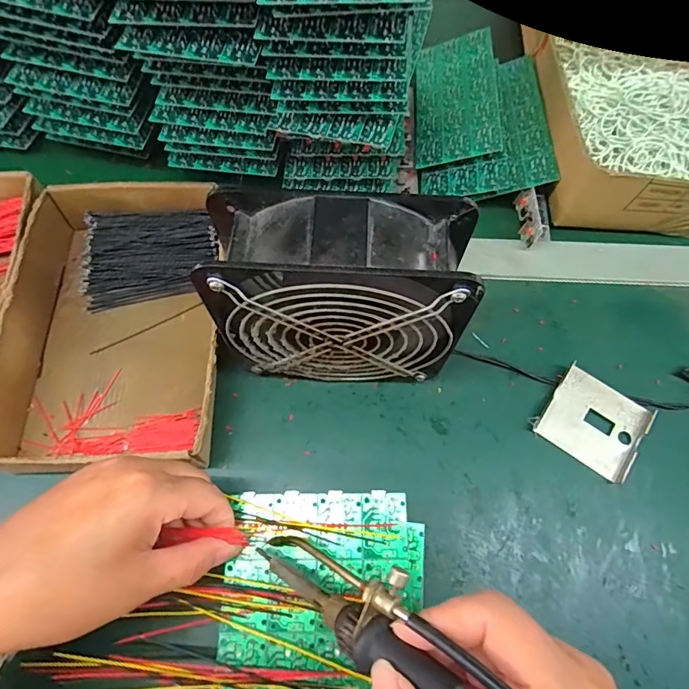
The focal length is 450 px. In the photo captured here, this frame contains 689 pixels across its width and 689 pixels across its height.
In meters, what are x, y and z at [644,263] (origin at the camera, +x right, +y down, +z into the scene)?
(0.268, -0.072, 0.404)

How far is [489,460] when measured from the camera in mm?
332

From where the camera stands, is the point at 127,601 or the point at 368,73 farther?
the point at 368,73

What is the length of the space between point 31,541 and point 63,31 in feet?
1.216

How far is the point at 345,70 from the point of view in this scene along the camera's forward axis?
13.47 inches

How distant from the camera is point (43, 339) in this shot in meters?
0.362

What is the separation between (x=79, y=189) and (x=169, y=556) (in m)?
0.316

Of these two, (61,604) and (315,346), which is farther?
(315,346)

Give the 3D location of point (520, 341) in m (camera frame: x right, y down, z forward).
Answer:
(0.146, -0.003, 0.375)

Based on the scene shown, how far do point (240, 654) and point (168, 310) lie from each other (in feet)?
0.833

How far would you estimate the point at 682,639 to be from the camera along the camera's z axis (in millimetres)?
291

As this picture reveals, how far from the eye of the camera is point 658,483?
1.068 ft

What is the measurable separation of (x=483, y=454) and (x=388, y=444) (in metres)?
0.070

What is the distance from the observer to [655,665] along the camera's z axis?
0.285 metres

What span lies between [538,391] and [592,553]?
11.7 cm

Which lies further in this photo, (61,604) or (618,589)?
(618,589)

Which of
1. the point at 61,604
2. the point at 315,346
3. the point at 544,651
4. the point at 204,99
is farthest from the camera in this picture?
the point at 204,99

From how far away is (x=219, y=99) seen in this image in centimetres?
38.8

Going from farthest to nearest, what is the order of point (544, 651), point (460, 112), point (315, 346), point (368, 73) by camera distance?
point (460, 112)
point (368, 73)
point (315, 346)
point (544, 651)

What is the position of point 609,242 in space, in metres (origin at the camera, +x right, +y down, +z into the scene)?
(0.247, -0.095, 0.422)

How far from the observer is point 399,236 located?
0.781 ft

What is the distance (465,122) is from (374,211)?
10.63 inches

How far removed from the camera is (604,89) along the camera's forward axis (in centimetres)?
49.0
